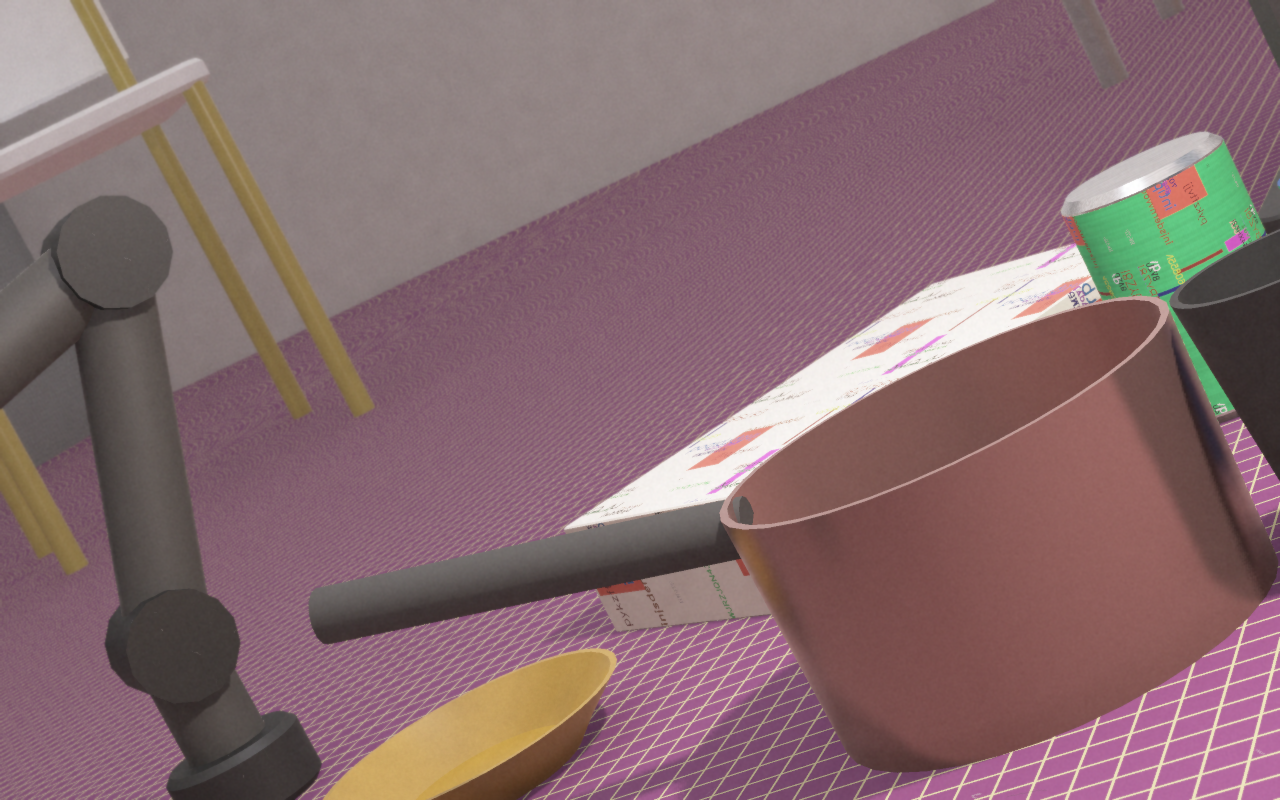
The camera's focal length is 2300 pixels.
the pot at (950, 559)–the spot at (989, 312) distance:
415mm
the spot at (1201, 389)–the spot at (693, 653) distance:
329mm
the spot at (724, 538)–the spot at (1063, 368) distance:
148mm
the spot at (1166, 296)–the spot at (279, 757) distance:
481mm
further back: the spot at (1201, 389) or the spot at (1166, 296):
The spot at (1166, 296)
